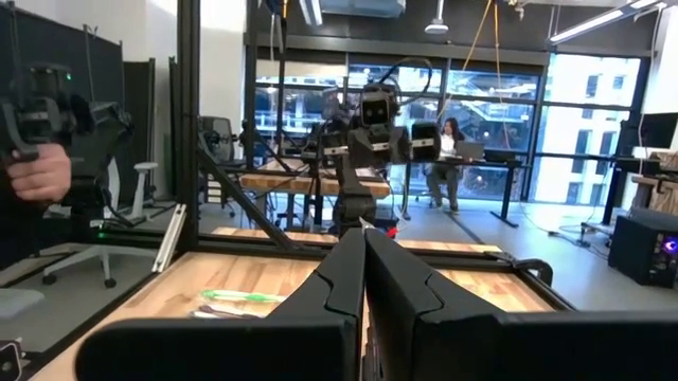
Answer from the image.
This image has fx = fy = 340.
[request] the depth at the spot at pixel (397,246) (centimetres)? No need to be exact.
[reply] 9 centimetres.
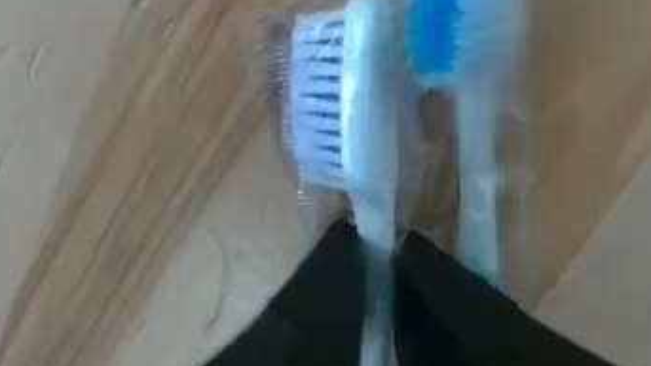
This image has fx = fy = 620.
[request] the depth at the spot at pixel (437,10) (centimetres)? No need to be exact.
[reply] 9 centimetres.
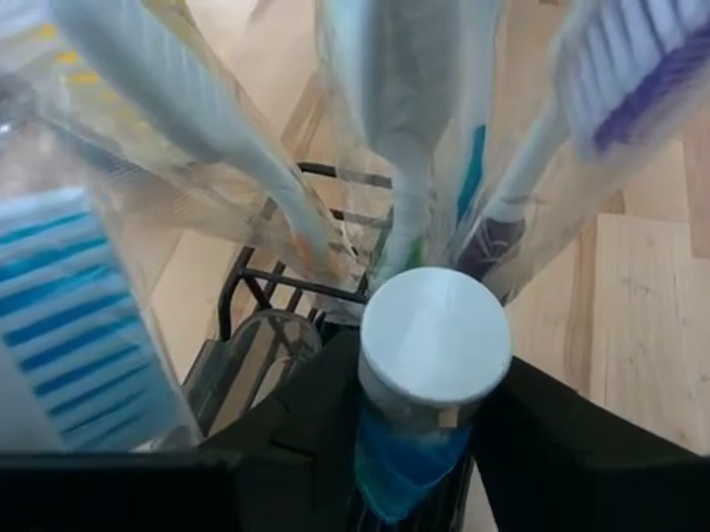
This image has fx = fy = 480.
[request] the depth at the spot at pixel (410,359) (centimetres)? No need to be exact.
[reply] 8 centimetres.
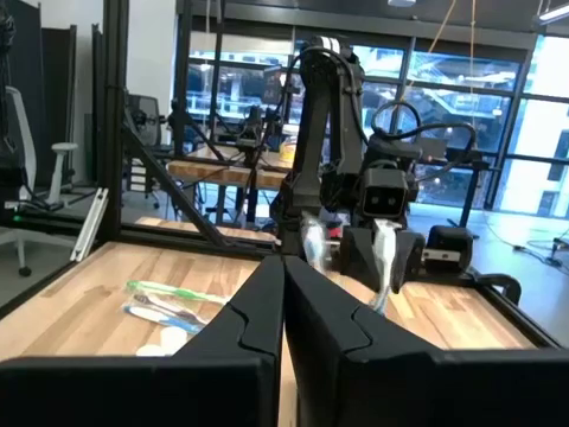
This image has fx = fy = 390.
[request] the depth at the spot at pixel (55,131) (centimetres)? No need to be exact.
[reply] 321 centimetres.
